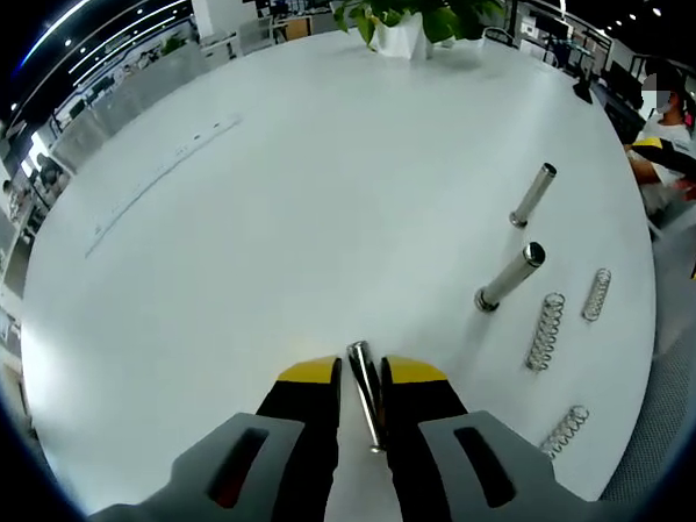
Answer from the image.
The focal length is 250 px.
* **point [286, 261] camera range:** 16.1 centimeters.
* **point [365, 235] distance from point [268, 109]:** 25.9 centimeters.
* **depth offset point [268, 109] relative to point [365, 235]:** 12.0 centimeters.
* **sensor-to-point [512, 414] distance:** 9.9 centimeters.
